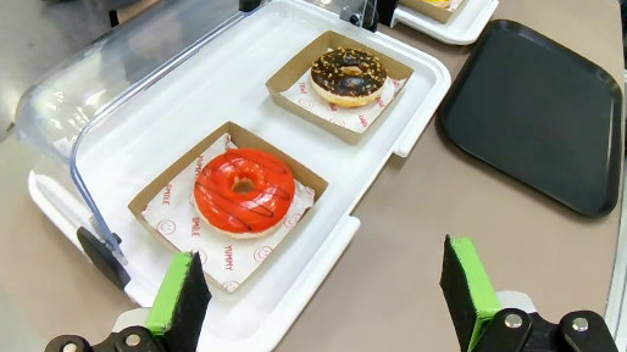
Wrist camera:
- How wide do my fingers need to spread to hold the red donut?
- 8.9 cm
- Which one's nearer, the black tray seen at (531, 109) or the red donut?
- the red donut
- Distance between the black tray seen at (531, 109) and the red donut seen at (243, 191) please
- 41.7 cm
